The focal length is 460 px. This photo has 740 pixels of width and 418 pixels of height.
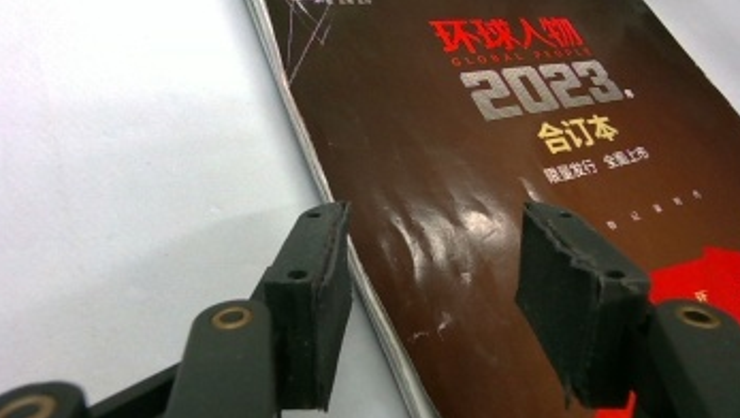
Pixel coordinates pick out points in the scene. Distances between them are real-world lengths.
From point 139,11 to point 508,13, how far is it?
14.3cm

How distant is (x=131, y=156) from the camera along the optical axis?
0.414 feet

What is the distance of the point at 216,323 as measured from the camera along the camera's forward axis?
67 mm

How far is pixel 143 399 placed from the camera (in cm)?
6.4

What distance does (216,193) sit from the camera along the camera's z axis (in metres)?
0.13

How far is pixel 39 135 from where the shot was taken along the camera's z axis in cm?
12.2

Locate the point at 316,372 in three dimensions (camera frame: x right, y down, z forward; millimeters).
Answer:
(-8, 25, 72)

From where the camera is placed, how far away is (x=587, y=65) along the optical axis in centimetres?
19.6

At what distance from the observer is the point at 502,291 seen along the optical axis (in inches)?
5.11

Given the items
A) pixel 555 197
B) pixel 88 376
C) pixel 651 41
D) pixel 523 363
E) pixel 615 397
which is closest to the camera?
pixel 615 397

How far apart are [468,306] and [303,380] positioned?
64mm

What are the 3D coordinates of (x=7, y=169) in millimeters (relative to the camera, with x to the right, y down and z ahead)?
(-87, -10, 116)

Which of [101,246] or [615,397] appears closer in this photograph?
[615,397]

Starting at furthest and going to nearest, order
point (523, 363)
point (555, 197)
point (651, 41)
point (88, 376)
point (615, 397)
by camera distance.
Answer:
1. point (651, 41)
2. point (555, 197)
3. point (523, 363)
4. point (88, 376)
5. point (615, 397)

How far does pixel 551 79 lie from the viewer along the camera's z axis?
0.18 m

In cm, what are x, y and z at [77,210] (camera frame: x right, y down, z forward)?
(-7.1, 0.0, 11.6)

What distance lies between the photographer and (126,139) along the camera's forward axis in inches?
5.04

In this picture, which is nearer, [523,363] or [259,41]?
[523,363]

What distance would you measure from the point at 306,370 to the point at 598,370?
46mm

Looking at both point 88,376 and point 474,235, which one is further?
point 474,235

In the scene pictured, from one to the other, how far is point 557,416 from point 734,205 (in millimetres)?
129

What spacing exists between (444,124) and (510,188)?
31 millimetres

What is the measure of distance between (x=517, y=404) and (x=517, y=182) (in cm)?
7.0
